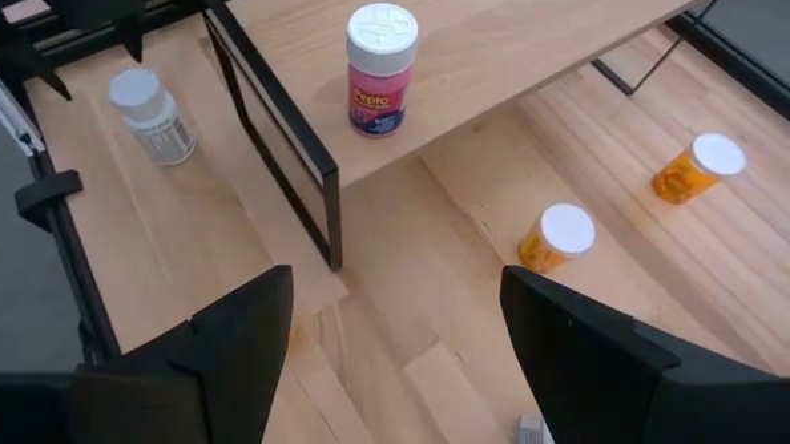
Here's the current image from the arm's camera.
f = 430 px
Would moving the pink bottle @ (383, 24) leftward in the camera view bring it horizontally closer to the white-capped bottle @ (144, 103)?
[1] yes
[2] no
[1]
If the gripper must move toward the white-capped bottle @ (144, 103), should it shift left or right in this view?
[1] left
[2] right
[1]
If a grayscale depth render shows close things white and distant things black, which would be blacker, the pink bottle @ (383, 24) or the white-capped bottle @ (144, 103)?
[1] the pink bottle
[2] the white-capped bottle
[2]
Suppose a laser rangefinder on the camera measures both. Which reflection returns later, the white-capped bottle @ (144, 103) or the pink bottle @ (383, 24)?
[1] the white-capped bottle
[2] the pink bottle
[1]
